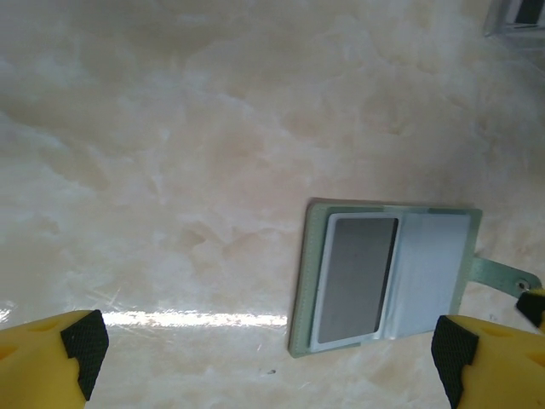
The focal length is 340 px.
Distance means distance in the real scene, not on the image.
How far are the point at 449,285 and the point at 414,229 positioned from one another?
0.068 m

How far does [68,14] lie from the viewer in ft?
0.451

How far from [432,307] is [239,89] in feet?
0.719

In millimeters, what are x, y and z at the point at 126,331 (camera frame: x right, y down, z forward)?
(-74, 66, 176)

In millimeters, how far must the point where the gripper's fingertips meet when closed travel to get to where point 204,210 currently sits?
97

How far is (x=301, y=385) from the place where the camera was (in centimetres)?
23.4

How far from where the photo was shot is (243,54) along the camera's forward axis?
0.170m

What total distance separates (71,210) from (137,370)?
3.73 inches

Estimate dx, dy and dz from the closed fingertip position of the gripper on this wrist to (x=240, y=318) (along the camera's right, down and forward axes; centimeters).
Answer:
(-1.7, 3.3, 10.8)

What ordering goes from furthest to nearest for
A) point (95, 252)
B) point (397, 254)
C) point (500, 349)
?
point (397, 254)
point (95, 252)
point (500, 349)

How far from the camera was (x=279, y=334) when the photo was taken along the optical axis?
0.710 feet

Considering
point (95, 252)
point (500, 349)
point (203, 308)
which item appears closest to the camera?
point (500, 349)

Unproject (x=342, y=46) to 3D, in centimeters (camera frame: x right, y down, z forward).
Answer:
(4.3, -9.2, 19.0)

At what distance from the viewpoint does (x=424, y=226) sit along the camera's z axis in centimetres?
24.0

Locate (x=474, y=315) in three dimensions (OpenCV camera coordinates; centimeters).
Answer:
(18.9, 9.8, 30.1)

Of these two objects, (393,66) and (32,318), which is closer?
(32,318)

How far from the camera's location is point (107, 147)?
15.4 centimetres

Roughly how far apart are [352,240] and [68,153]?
0.540 ft

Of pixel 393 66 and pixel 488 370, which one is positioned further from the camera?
pixel 393 66

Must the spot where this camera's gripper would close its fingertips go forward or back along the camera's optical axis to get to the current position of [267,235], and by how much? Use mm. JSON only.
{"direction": "forward", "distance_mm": 104}

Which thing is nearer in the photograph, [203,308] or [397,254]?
[203,308]

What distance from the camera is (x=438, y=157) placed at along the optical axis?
23.9cm

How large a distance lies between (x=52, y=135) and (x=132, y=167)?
3.5 centimetres

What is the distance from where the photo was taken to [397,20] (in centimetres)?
20.1

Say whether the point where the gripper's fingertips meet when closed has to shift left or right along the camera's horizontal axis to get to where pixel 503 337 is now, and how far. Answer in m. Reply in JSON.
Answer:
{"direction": "right", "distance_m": 0.053}

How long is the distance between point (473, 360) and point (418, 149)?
17.9 cm

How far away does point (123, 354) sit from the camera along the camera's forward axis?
0.584 feet
